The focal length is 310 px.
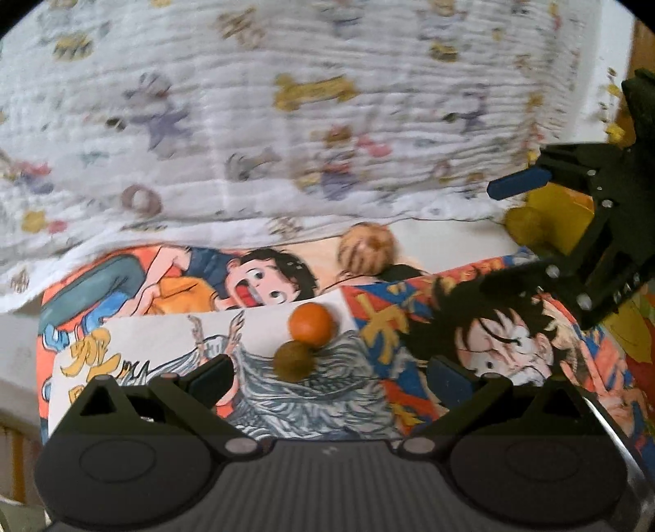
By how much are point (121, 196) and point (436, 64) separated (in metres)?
0.311

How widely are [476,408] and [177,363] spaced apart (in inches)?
7.65

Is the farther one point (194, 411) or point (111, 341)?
point (111, 341)

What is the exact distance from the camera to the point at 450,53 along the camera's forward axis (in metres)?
0.212

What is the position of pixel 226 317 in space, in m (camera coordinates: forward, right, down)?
(0.230, -0.082, 0.027)

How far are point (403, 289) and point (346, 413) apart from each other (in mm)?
129

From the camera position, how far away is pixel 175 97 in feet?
0.558

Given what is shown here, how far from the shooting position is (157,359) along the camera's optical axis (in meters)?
0.190

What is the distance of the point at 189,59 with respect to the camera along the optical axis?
0.153 metres

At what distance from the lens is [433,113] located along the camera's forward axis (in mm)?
260

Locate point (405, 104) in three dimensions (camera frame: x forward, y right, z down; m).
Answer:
(0.244, 0.070, -0.169)

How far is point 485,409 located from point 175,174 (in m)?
0.257

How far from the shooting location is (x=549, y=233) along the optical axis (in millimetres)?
346

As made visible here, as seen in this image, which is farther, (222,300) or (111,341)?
(222,300)

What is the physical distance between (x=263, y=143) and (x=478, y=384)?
0.226m

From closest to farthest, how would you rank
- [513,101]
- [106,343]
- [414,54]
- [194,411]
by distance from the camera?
[194,411], [106,343], [414,54], [513,101]

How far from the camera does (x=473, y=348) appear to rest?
236 mm

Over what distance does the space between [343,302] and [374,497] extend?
0.203 meters

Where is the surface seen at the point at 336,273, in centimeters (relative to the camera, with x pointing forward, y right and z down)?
(28.2, 0.6, -0.9)

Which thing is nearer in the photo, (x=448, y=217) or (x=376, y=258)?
(x=376, y=258)

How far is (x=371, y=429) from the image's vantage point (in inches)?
7.17

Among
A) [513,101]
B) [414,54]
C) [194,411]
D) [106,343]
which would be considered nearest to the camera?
[194,411]

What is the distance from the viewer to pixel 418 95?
0.240 m
